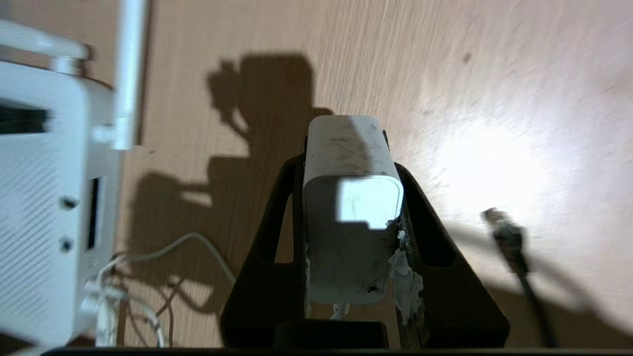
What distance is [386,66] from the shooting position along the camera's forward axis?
0.200m

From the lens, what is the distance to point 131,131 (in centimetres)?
22.4

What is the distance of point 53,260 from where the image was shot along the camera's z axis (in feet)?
0.753

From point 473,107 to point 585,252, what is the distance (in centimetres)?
11.1

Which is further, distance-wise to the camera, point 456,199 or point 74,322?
point 74,322

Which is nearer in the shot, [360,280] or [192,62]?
[360,280]

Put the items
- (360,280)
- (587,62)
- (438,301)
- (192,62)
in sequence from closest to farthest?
1. (438,301)
2. (360,280)
3. (587,62)
4. (192,62)

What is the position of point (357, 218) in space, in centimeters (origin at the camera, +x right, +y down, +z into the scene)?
(1.2, 1.1, 9.7)

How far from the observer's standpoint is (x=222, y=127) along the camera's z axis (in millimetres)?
224

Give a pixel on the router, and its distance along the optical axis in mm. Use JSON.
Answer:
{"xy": [44, 187], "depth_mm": 221}

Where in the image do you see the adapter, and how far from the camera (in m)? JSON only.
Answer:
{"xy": [350, 212], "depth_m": 0.096}

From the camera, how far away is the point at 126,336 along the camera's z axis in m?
0.261

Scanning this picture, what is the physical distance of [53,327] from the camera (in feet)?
0.784

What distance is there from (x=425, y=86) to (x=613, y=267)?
15.7 centimetres

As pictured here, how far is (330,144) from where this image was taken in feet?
0.349

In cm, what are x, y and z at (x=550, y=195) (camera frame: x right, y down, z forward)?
(14.1, 0.7, 19.3)

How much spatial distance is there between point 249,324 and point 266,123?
16.8cm

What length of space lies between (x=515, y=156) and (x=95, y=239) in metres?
0.298

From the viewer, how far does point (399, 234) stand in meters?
0.100
